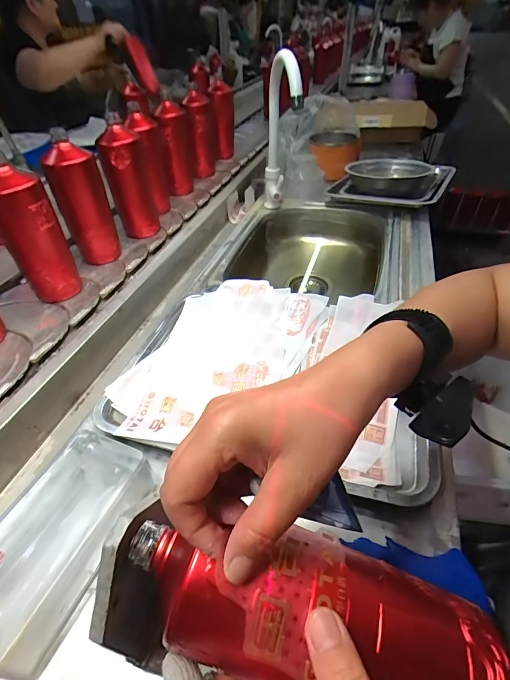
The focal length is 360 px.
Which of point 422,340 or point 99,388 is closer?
point 422,340

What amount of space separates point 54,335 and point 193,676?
18.01 inches

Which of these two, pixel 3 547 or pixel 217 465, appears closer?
pixel 217 465

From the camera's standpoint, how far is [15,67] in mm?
1416

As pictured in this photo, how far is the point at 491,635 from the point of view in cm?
19.6

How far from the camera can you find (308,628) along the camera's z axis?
175mm

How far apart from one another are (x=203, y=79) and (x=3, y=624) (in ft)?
5.527

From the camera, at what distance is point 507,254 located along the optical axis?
7.306 ft

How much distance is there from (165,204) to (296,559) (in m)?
0.814

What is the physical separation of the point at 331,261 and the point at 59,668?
0.762 m

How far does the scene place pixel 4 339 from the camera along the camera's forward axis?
0.527 m

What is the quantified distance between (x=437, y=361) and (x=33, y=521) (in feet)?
1.166

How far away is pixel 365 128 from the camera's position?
4.272 feet

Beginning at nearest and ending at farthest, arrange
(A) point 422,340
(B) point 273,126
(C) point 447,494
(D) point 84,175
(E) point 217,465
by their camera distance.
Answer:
(E) point 217,465, (A) point 422,340, (C) point 447,494, (D) point 84,175, (B) point 273,126

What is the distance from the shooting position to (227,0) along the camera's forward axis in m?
2.076

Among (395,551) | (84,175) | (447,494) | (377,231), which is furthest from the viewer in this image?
(377,231)

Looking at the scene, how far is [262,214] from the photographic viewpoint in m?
0.878

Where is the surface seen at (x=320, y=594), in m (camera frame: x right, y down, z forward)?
(0.034, 0.134, 0.188)

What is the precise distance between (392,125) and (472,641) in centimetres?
151.0

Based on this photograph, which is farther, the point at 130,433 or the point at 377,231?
the point at 377,231

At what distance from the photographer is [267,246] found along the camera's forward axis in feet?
3.233

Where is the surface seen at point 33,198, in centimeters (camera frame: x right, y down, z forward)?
(-31.1, -19.9, 50.1)

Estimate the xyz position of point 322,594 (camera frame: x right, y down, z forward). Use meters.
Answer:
(0.036, 0.134, 0.189)
